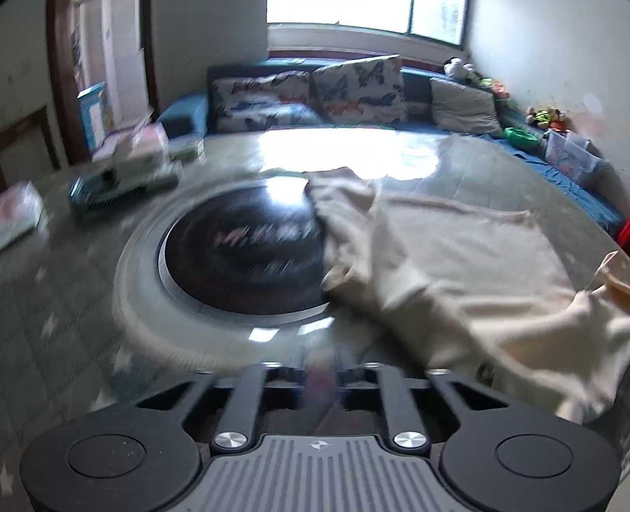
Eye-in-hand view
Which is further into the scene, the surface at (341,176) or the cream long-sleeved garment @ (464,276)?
surface at (341,176)
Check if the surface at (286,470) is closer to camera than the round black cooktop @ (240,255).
yes
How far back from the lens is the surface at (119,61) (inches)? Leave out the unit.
115.1
